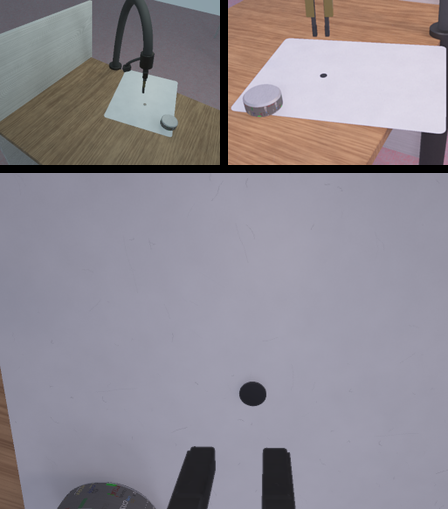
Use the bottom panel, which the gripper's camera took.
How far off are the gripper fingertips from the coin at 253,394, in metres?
Approx. 0.10 metres
